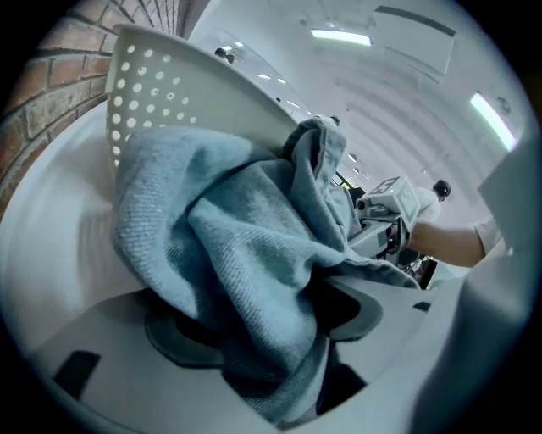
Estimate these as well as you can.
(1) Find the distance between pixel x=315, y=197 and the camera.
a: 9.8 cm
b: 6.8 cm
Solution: a: 9.8 cm
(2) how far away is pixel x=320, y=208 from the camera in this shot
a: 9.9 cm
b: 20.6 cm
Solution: a: 9.9 cm
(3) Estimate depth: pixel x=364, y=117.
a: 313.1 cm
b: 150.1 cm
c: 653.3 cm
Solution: a: 313.1 cm
